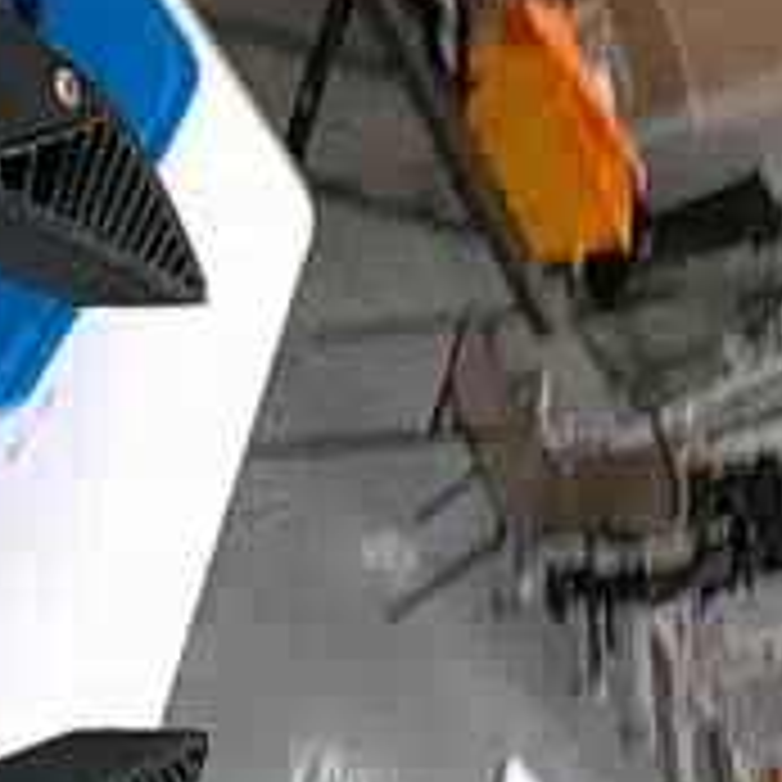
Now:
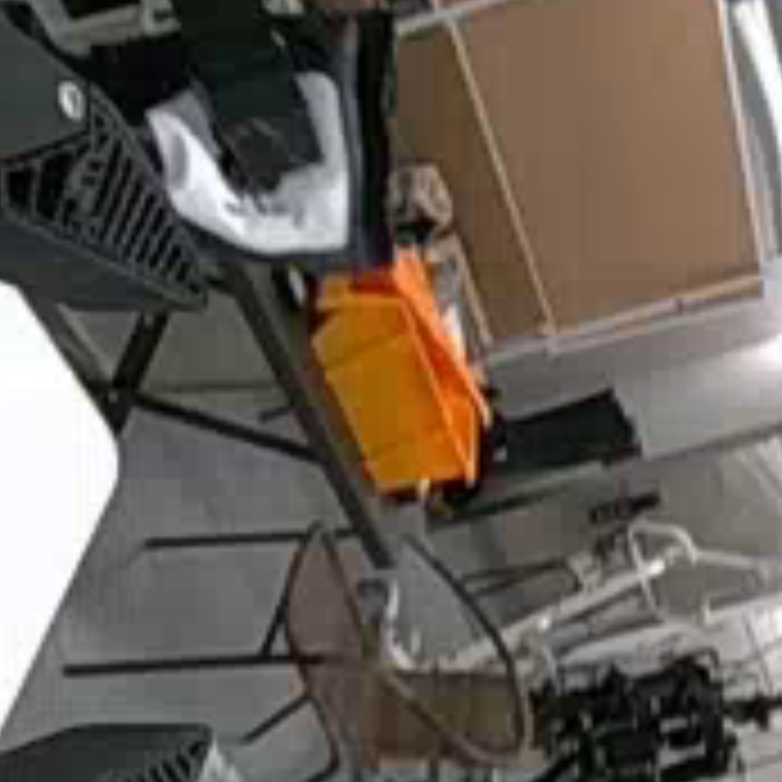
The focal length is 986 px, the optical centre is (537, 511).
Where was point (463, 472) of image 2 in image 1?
[618, 241]
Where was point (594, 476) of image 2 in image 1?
[743, 259]
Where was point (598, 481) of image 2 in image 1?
[748, 264]
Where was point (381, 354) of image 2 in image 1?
[534, 108]
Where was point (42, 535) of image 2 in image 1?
[261, 276]
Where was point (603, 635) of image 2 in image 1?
[756, 417]
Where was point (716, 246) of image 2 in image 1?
out of view
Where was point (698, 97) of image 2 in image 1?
out of view
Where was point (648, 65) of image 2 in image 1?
out of view
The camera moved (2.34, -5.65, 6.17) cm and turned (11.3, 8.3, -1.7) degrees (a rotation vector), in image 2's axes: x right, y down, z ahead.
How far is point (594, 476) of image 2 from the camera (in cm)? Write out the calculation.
In image 1: (743, 259)
Lens distortion: small
With the camera's turn undone = (743, 259) rotated by (-11.3, -8.3, 1.7) degrees = (597, 466)
Disparity in y = 466 − 476 = -10 px
Pixels from centre = 466 − 511 = -45 px
Depth = (focal length × move down − pixels from centre × move ahead) ÷ disparity = (986 × (-5.65) − (-45) × 6.17) ÷ (-10) = (-5570.9 − (-277.65)) ÷ (-10) = -5293.25 ÷ (-10) = 529.3 cm
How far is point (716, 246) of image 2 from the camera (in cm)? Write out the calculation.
In image 1: out of view, so can't triangulate
Estimated depth ≈ 364.2 cm
